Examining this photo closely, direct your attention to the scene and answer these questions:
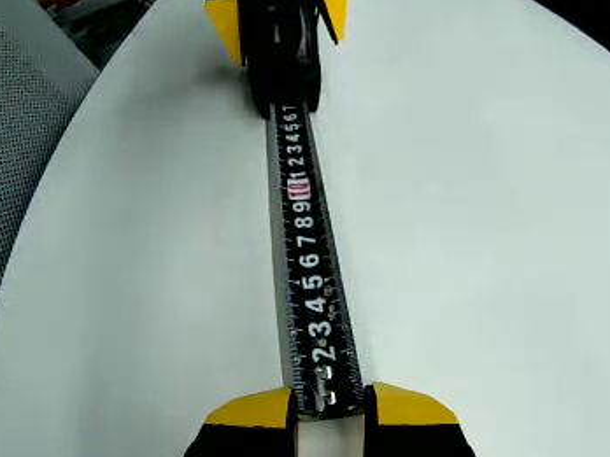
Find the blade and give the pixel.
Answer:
[307,284]

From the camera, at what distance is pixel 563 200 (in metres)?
0.169

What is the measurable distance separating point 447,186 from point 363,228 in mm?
53

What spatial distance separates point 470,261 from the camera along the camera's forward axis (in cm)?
15.6

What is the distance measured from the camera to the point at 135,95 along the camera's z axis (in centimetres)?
27.6

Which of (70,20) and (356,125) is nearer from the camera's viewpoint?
(356,125)

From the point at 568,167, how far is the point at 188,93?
0.273 m

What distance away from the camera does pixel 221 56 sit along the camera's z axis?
29.9 cm

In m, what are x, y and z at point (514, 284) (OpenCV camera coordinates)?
(0.093, 0.027, 0.147)

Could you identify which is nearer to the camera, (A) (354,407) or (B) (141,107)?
(A) (354,407)

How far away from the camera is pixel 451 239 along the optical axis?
16.4cm

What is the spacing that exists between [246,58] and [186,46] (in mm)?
144

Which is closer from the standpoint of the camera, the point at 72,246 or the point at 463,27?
the point at 72,246

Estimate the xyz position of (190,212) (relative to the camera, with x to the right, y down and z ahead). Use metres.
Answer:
(-0.061, -0.008, 0.190)

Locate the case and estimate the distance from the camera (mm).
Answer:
(279,41), 202 mm

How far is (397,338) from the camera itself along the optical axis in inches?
5.53

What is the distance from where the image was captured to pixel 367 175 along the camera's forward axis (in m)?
0.192

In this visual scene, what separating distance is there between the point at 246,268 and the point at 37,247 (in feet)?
0.459

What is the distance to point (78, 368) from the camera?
0.142 meters
